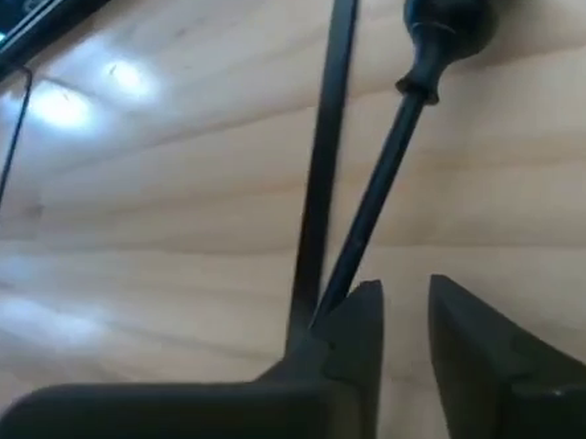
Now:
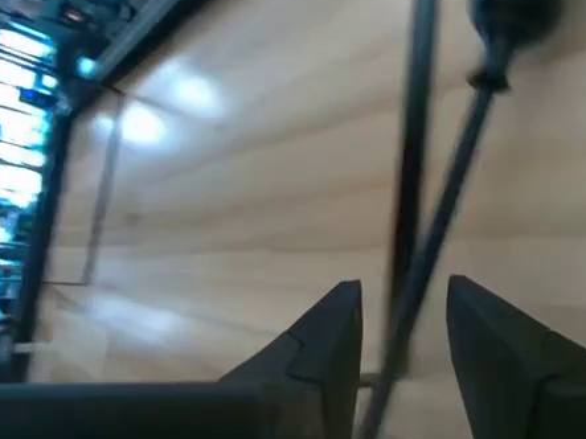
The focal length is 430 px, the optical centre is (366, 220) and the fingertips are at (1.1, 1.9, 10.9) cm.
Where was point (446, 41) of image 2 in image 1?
[364, 44]
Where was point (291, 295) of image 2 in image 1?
[196, 299]
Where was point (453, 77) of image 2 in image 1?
[370, 81]
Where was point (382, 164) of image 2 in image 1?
[297, 166]
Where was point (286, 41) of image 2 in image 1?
[209, 29]
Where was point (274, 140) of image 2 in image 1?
[191, 134]
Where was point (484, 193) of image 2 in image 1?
[399, 202]
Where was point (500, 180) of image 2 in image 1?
[415, 190]
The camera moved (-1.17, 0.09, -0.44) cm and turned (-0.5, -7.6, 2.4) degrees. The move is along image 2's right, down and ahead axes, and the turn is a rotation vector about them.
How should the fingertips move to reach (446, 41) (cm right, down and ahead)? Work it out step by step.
In image 1: (364, 44)
Lens distortion: small
Without the rotation = (364, 44) rotated by (0.5, 7.6, -2.4) degrees = (414, 37)
Shift in x = 414 − 446 = -32 px
Pixels from centre = 414 − 366 = 48 px
Depth = (focal length × move right − pixels from centre × move ahead) / shift = (430 × (-1.17) − 48 × (-0.44)) / (-32) = (-503.1 − (-21.12)) / (-32) = -481.98 / (-32) = 15.1 cm
Right of the camera = (x − centre x) × depth / focal length = (446 − 366) × 15.1 / 430 = 2.8 cm
Down from the camera = (y − centre y) × depth / focal length = (41 − 220) × 15.1 / 430 = -6.3 cm
From the fingertips = (right, down, depth) − fingertips = (2.8, -6.3, 15.1) − (1.1, 1.9, 10.9) = (1.7, -8.2, 4.2) cm
Would closing now pinch that exact spot? no
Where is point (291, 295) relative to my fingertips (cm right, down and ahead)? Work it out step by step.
In image 1: (196, 299)
Lens distortion: small
Without the rotation = (196, 299) rotated by (0.5, 7.6, -2.4) degrees = (262, 298)
Shift in x = 262 − 291 = -29 px
Pixels from centre = 262 − 366 = -104 px
Depth = (focal length × move right − pixels from centre × move ahead) / shift = (430 × (-1.17) − (-104) × (-0.44)) / (-29) = (-503.1 − 45.76) / (-29) = -548.86 / (-29) = 18.9 cm
Right of the camera = (x − centre x) × depth / focal length = (291 − 366) × 18.9 / 430 = -3.3 cm
Down from the camera = (y − centre y) × depth / focal length = (295 − 220) × 18.9 / 430 = 3.3 cm
From the fingertips = (right, down, depth) − fingertips = (-3.3, 3.3, 18.9) − (1.1, 1.9, 10.9) = (-4.4, 1.4, 8.0) cm
Would closing now pinch that exact spot? no
